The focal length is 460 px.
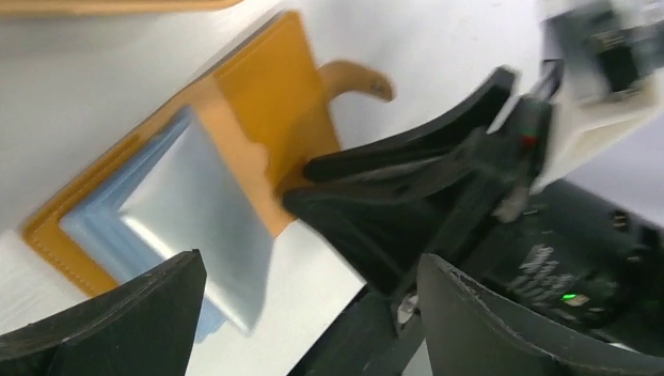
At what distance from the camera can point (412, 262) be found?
21.7cm

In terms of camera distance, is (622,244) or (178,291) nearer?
(178,291)

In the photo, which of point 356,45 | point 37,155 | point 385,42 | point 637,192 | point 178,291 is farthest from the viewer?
point 637,192

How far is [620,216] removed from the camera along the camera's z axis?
197 millimetres

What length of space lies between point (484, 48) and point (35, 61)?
0.369 metres

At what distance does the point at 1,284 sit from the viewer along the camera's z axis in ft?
0.543

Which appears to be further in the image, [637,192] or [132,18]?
[637,192]

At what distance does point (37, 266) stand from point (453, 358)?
157 mm

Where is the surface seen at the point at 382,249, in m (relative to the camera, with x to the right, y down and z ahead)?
(0.025, 0.030, 0.226)

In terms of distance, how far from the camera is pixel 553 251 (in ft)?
0.628

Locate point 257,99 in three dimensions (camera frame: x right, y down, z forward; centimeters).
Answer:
(-3.7, -4.4, 23.4)

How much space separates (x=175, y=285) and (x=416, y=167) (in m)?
0.142

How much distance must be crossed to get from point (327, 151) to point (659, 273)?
6.93 inches

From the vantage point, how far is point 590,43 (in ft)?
0.470

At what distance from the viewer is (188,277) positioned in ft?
0.430

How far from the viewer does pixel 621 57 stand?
0.141 metres

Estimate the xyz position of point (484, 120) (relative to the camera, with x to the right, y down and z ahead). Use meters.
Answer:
(0.070, -0.031, 0.215)

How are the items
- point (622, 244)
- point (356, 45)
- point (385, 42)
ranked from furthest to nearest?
point (385, 42), point (356, 45), point (622, 244)

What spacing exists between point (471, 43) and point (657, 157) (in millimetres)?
353

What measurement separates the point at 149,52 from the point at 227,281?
0.105 m

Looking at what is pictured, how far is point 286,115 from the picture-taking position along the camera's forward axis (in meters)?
0.250

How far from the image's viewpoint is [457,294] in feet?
0.339
